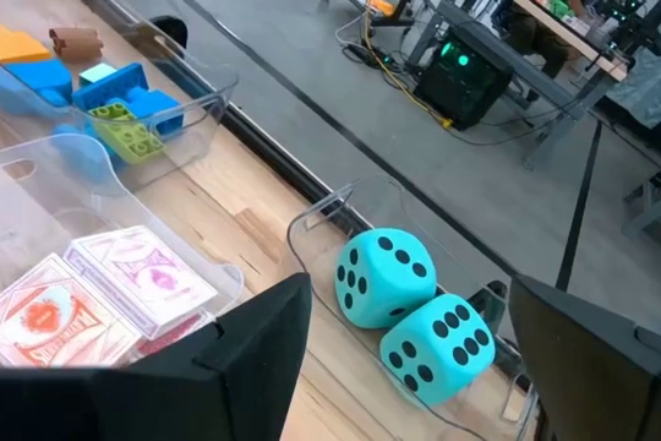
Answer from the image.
If the image is given a quarter turn clockwise, would the dice at (387, 275) end up below or above the green brick at (127, 139)?

below

So that the arms' paths don't cross, which object should the left-hand arm in the image handle, the dice at (387, 275) or the green brick at (127, 139)?

the green brick

